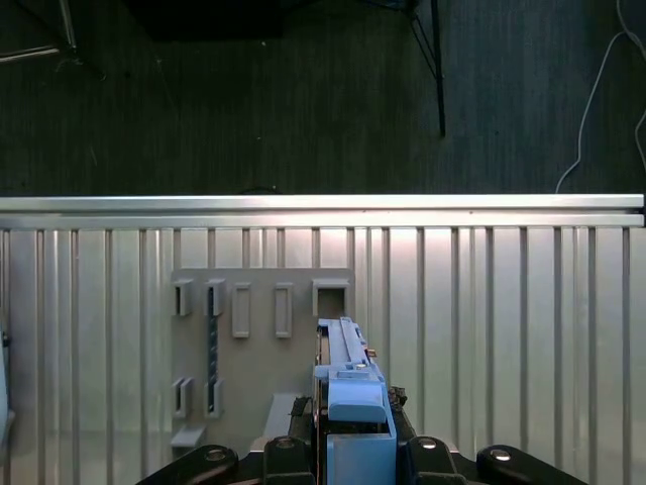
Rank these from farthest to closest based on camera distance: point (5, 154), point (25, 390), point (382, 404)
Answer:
point (5, 154)
point (25, 390)
point (382, 404)

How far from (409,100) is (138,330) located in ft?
3.63

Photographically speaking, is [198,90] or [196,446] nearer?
[196,446]

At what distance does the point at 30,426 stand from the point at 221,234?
312 millimetres

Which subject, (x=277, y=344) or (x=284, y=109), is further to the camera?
(x=284, y=109)

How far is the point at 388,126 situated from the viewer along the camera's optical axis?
1271 mm

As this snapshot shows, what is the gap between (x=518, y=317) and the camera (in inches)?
17.98

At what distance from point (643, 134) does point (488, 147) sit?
51.8 centimetres

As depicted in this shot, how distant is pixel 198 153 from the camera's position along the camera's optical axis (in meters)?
1.27

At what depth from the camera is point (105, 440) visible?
0.45m

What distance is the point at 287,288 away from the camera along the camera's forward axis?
43.9 cm

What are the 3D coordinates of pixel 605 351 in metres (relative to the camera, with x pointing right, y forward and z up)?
(0.327, 0.457, -0.120)

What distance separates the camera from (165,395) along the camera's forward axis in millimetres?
454

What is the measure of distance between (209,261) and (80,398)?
0.22 meters

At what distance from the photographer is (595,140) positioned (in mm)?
1286

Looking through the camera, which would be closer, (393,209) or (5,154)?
(393,209)

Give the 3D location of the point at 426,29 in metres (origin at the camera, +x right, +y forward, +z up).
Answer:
(0.325, 1.244, 0.683)

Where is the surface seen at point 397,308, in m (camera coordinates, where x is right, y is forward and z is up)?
(0.085, 0.456, -0.070)

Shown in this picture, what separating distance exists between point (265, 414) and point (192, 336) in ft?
0.40

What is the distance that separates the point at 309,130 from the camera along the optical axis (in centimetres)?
126.8

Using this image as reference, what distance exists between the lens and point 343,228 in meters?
0.46

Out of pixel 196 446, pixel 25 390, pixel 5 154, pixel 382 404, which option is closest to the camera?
pixel 382 404

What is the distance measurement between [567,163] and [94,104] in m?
1.54
